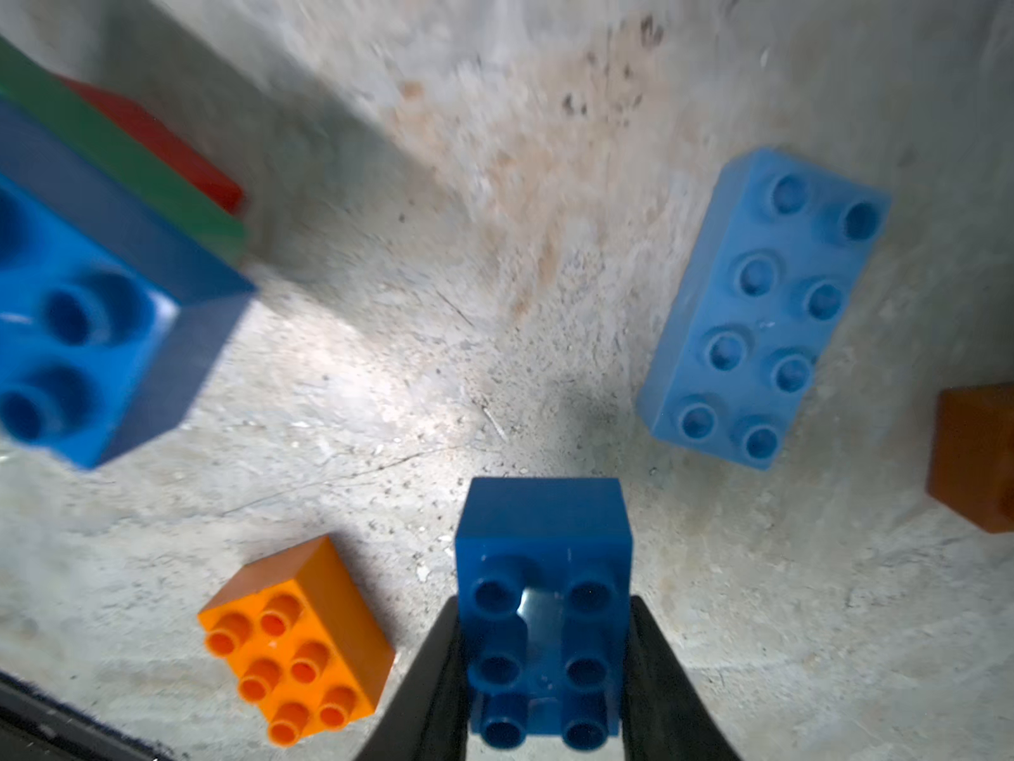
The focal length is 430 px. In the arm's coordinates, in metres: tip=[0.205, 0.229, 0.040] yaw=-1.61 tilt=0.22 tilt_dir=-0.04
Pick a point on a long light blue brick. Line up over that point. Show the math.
Long light blue brick: at (761, 311)
Where the gripper would land: (536, 620)
Error right in the image ≈ 0.052 m
Error up in the image ≈ 0.062 m
Image right, in the arm's axes = (cos(yaw), sin(yaw)) = (cos(-1.61), sin(-1.61)) = (-0.039, -0.999)
Image up, in the arm's axes = (-sin(yaw), cos(yaw)) = (0.999, -0.039)
Move = error right × image right + error up × image up = 0.052 × (-0.039, -0.999) + 0.062 × (0.999, -0.039) = (0.060, -0.054) m
New position = tip + move = (0.205, 0.229) + (0.060, -0.054) = (0.265, 0.175) m
Distance to move = √(0.060² + (-0.054)²) = 0.081 m
Already lined up (within 0.02 m)? 0.081 ≥ 0.02, so no
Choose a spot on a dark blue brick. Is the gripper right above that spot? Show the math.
Dark blue brick: at (544, 527)
Where the gripper would land: (536, 620)
Error right in the image ≈ 0.002 m
Error up in the image ≈ 0.028 m
Image right, in the arm's axes = (cos(yaw), sin(yaw)) = (cos(-1.61), sin(-1.61)) = (-0.039, -0.999)
Image up, in the arm's axes = (-sin(yaw), cos(yaw)) = (0.999, -0.039)
Move = error right × image right + error up × image up = 0.002 × (-0.039, -0.999) + 0.028 × (0.999, -0.039) = (0.028, -0.003) m
New position = tip + move = (0.205, 0.229) + (0.028, -0.003) = (0.233, 0.226) m
Distance to move = √(0.028² + (-0.003)²) = 0.028 m
Lined up (within 0.02 m)? 0.028 ≥ 0.02, so no
